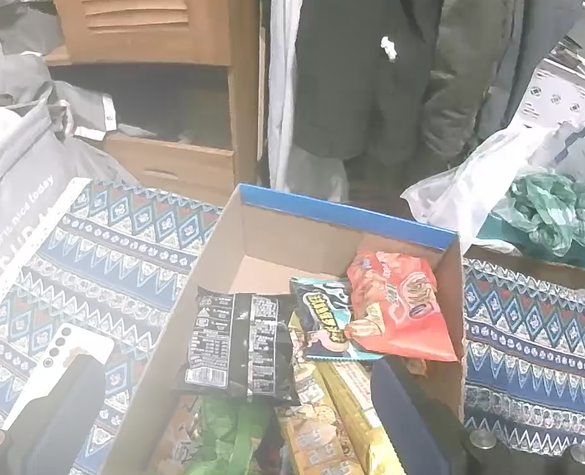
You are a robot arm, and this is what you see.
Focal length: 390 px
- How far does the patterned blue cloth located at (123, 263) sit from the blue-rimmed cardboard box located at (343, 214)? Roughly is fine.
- ~27 centimeters.
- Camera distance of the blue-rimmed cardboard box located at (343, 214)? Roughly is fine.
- ~37 centimeters.
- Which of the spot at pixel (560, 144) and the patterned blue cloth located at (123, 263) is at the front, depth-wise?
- The patterned blue cloth located at (123, 263).
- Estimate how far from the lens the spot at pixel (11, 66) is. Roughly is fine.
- ~58 centimeters.
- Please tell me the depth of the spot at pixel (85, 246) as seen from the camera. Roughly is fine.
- ~45 centimeters.
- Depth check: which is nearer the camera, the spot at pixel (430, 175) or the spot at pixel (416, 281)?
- The spot at pixel (416, 281).
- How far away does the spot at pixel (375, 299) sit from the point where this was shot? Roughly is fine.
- ~31 centimeters.
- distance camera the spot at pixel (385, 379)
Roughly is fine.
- ~10 centimeters.
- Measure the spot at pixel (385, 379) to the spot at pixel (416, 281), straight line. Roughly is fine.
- ~26 centimeters.
